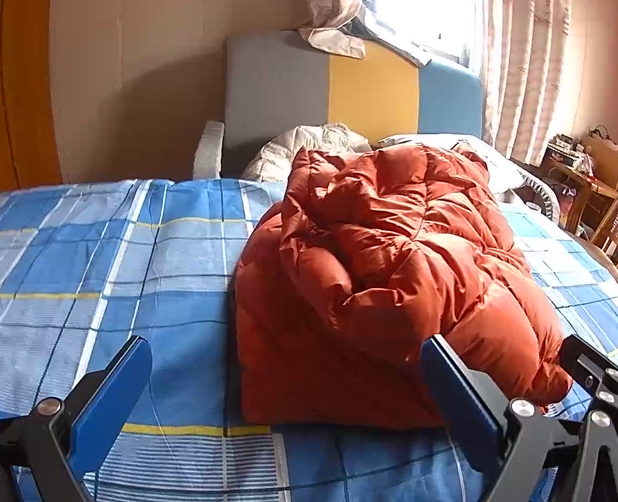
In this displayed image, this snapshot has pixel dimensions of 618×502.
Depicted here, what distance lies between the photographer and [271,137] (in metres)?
1.134

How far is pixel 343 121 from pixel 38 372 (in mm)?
1188

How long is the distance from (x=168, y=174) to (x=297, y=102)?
0.775 metres

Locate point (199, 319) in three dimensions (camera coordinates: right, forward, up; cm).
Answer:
(-10.1, 28.8, -6.4)

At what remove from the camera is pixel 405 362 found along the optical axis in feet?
0.515

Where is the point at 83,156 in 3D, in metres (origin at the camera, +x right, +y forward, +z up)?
(-1.161, 1.355, 0.497)

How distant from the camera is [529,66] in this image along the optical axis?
3.945ft

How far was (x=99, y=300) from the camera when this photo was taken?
29.0cm

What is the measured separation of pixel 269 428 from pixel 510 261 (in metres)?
0.217

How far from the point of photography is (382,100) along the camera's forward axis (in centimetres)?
115.9

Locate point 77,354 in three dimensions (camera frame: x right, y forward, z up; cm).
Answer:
(-20.6, 23.0, -9.5)

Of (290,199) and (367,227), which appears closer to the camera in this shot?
(367,227)

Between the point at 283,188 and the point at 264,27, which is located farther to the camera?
the point at 264,27

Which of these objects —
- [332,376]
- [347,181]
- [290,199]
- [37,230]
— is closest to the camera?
[332,376]

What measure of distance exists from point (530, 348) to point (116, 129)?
5.607 ft

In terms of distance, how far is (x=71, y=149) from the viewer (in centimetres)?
132.3

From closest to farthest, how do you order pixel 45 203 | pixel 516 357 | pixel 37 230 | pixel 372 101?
pixel 516 357 → pixel 37 230 → pixel 45 203 → pixel 372 101

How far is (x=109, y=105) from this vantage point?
1.257m

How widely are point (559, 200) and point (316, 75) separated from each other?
63.22 inches

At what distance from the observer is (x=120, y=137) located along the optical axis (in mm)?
1345

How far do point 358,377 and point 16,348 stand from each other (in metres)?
0.314

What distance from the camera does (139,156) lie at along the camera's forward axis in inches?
55.47

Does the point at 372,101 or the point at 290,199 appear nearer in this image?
the point at 290,199
